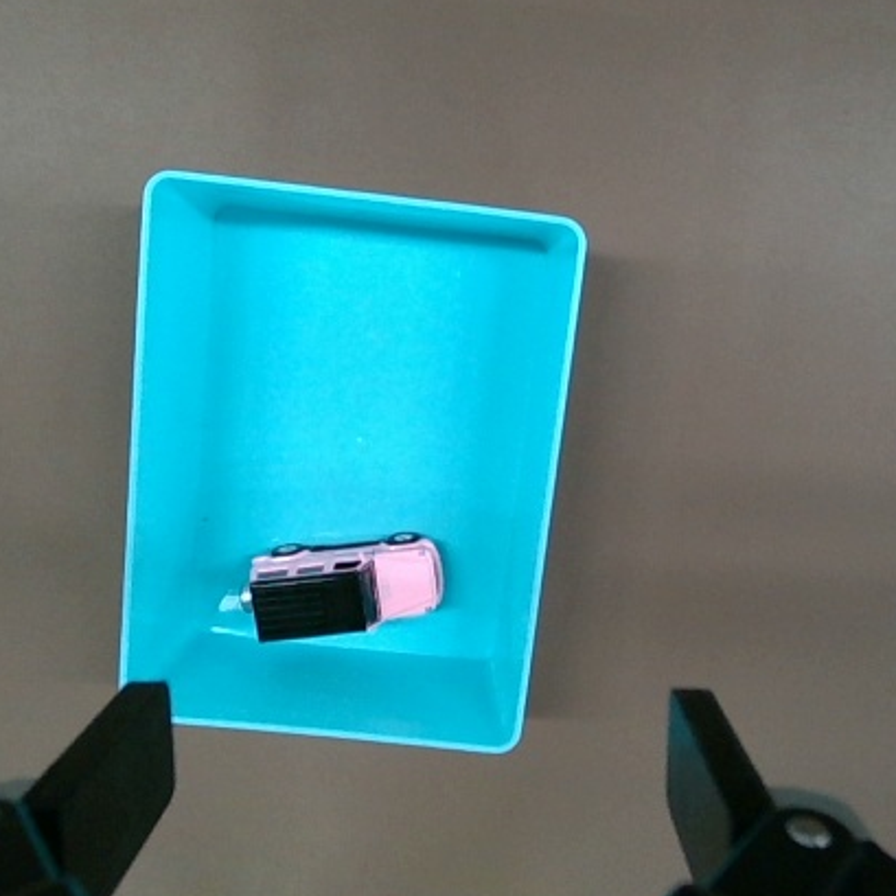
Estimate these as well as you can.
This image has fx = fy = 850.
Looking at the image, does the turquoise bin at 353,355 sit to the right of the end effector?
no
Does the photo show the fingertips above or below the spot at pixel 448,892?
above
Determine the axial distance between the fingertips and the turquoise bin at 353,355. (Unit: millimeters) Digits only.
413
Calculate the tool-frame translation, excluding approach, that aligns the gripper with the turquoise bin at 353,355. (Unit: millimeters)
left 72 and up 40
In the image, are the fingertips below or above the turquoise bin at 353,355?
below
